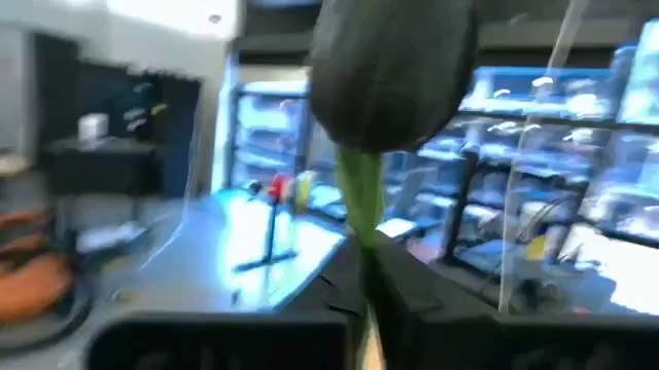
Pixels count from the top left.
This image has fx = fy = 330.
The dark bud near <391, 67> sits 8 cm from the camera.
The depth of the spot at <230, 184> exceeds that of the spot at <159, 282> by 185 cm.
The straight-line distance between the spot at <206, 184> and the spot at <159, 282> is 188 cm.
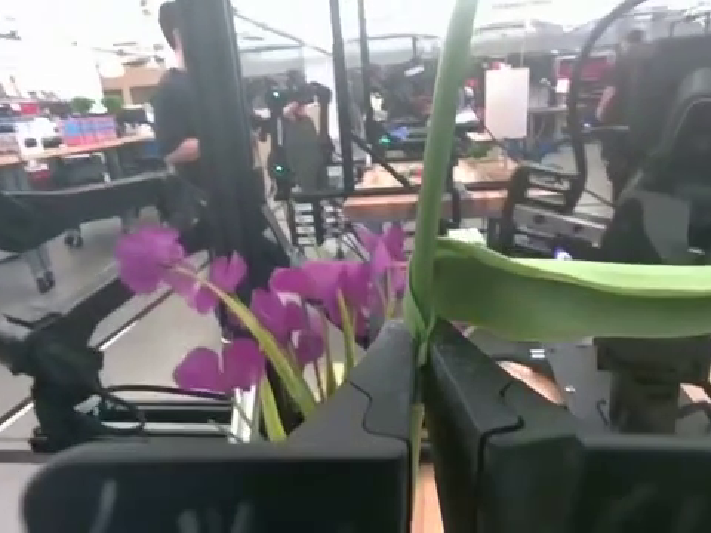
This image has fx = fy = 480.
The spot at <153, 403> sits 57 cm from the camera.
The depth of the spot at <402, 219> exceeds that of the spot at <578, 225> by 142 cm.
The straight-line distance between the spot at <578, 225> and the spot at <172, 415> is 48 cm.
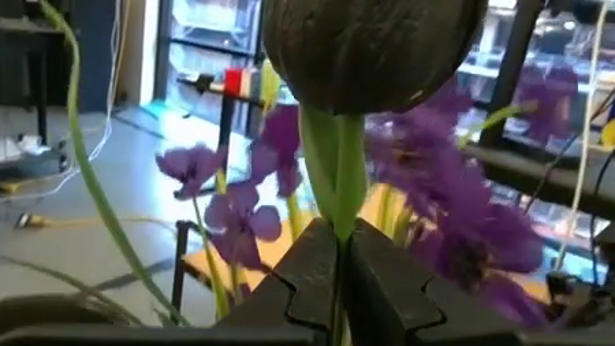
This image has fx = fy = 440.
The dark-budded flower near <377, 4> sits 8 cm from the camera.
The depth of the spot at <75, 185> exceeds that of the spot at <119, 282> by 87 cm.
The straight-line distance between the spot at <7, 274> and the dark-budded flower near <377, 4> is 223 cm.
